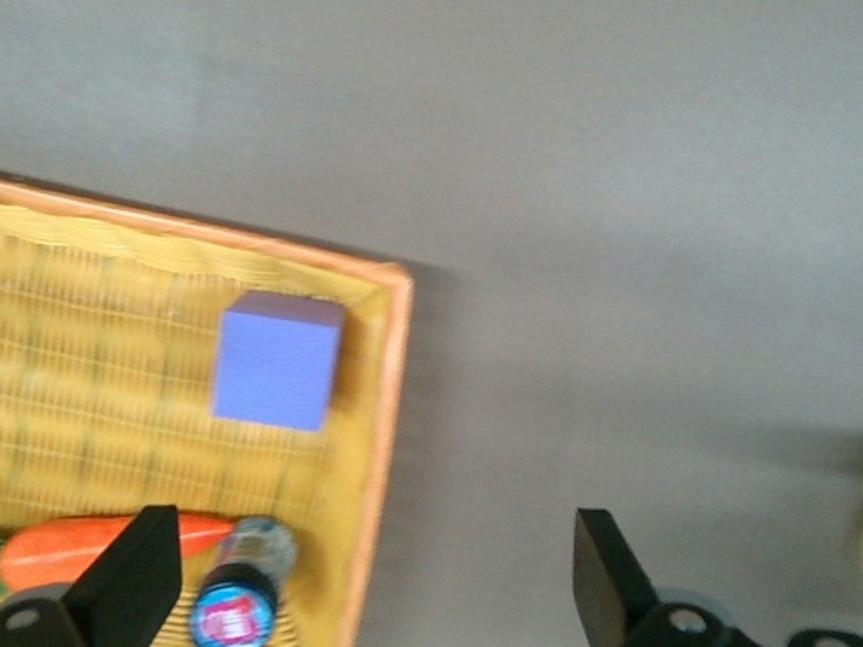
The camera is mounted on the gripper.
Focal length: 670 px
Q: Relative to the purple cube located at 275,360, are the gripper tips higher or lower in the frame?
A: lower
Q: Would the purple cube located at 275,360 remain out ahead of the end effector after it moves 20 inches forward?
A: no
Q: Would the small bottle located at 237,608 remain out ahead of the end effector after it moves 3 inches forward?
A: yes
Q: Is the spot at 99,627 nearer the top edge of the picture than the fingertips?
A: no
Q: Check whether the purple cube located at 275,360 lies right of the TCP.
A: no
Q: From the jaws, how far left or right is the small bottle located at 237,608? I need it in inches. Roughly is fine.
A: 3 inches left
